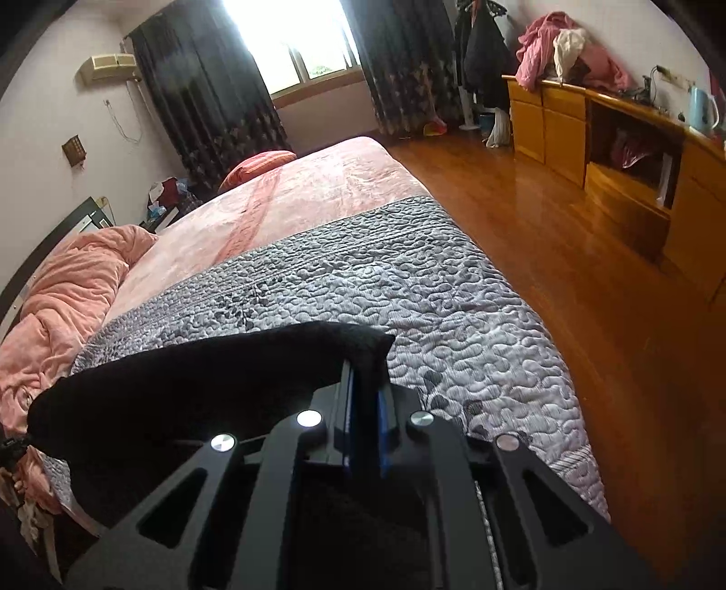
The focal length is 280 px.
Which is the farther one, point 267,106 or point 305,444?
point 267,106

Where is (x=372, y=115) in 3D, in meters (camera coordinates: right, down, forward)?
(0.099, -2.069, 2.686)

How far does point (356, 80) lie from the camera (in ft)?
7.86

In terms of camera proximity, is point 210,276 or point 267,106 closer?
point 210,276

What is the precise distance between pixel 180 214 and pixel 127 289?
4.896 ft

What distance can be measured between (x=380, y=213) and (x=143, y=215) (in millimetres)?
2571

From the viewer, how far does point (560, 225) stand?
1.14m

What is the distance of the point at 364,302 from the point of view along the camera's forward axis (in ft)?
1.53

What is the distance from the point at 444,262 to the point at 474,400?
0.26m

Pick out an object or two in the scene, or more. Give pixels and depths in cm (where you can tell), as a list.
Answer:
- orange dresser (635, 150)
- pink sheet (300, 195): 94.5 cm
- pants (191, 386)
- grey quilt (409, 291): 46.2 cm
- wooden floor (590, 254): 94.9 cm

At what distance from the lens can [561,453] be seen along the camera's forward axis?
22.0 centimetres

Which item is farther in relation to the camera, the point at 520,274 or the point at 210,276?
the point at 520,274

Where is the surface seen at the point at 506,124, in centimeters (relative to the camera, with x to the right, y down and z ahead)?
(124.3, -151.4, 186.1)

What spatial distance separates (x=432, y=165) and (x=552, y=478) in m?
2.34

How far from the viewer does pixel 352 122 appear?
271.7 cm

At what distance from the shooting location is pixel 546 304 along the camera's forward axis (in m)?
0.89

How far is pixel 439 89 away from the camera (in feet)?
8.06

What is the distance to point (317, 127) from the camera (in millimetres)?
2688
